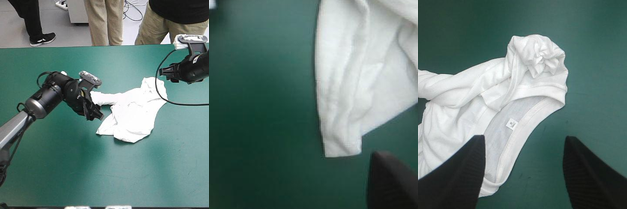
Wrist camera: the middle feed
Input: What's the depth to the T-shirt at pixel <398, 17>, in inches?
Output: Around 9.1 in.
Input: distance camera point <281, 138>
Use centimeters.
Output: The depth is 23.2 cm.
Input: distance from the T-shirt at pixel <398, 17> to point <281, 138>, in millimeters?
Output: Roughly 104 mm.
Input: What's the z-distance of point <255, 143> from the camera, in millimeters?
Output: It's about 231 mm away.
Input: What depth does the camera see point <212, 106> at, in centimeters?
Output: Somewhere near 22.6 cm.
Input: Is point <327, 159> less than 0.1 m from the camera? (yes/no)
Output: no
